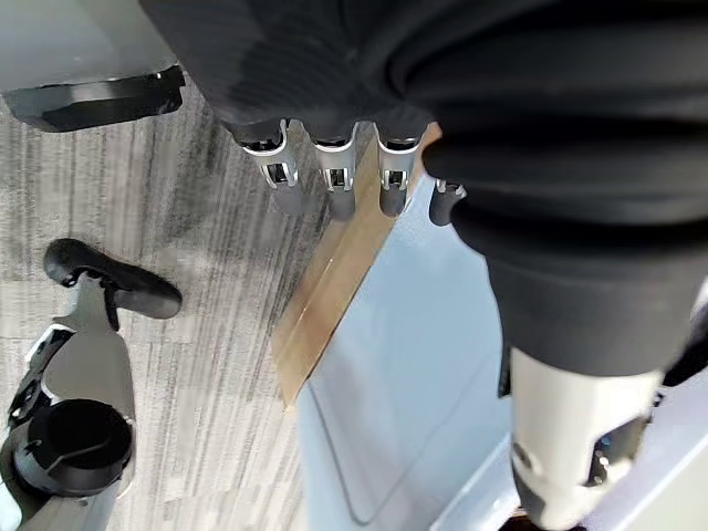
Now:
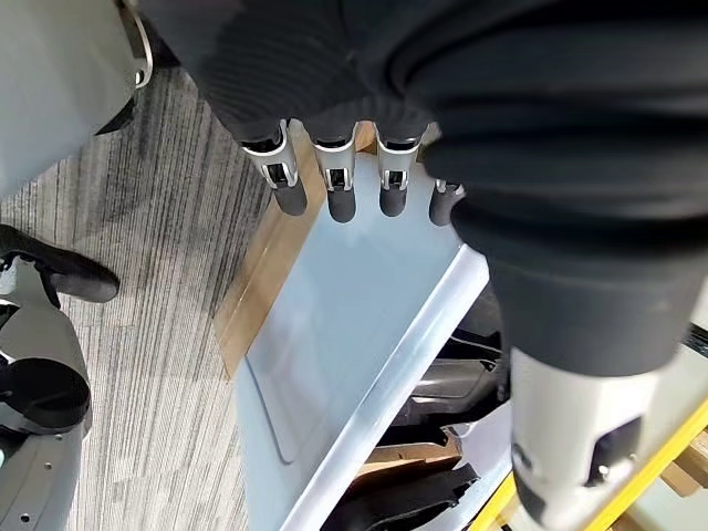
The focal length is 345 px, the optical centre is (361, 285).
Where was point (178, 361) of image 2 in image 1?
[234, 379]
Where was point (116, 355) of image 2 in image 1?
[175, 372]
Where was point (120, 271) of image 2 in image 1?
[183, 287]
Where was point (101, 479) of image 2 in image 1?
[153, 497]
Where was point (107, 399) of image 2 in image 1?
[164, 417]
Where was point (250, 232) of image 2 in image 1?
[311, 248]
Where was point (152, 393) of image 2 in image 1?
[206, 412]
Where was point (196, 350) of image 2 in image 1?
[252, 368]
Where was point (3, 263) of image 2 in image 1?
[70, 280]
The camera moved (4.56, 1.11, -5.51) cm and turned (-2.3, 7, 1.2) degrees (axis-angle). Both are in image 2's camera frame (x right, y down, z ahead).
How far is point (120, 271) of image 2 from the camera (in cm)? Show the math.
In image 1: (183, 287)
Lens distortion: small
Corrected for the turn = (183, 287) rotated by (2.3, -7, -1.2) degrees = (126, 277)
Parallax in x = 126 - 120 = 6 px, too small to triangulate
Depth by eye ~ 60.9 cm
